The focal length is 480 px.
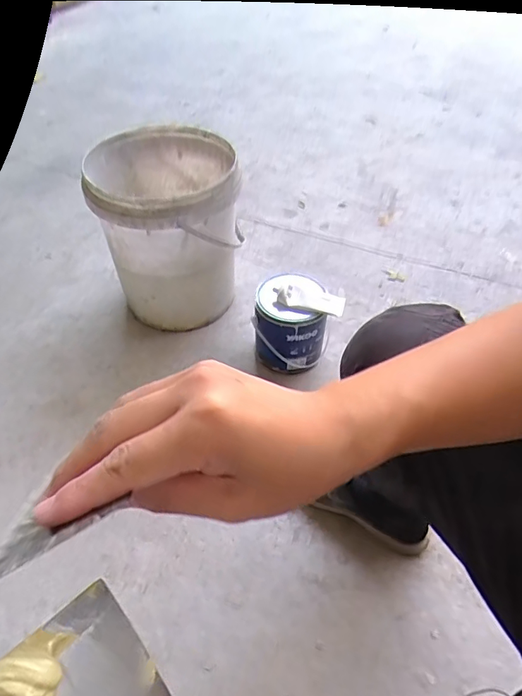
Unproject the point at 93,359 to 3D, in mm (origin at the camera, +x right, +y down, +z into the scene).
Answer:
(-366, 24, 1037)

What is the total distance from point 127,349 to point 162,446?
2.922ft

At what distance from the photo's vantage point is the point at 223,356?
114.5 centimetres

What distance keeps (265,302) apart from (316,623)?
0.553 meters

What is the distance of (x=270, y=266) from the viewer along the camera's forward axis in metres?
1.221

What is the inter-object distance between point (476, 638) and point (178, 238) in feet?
2.634

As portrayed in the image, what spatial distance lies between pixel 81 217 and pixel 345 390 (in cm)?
127.1

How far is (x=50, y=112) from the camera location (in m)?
1.781

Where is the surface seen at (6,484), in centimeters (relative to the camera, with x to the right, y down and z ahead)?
(-44.7, 24.0, 83.5)

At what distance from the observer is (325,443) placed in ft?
0.771

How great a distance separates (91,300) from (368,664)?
0.913m

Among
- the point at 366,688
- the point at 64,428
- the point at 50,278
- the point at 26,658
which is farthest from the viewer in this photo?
the point at 50,278

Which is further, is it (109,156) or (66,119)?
(66,119)

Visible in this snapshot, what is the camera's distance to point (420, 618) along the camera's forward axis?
0.702 metres

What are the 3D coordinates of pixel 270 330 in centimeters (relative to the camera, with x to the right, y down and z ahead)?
(1.8, -3.4, 93.5)

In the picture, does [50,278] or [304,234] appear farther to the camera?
[304,234]

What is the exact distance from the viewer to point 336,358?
104.6cm

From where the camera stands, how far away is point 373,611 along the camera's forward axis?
27.77 inches

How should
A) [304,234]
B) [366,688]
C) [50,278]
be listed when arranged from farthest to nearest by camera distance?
1. [304,234]
2. [50,278]
3. [366,688]

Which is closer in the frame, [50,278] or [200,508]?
[200,508]

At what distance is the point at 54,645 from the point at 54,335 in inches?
37.72

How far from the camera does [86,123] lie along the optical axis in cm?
178.1

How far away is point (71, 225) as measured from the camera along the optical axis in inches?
52.52
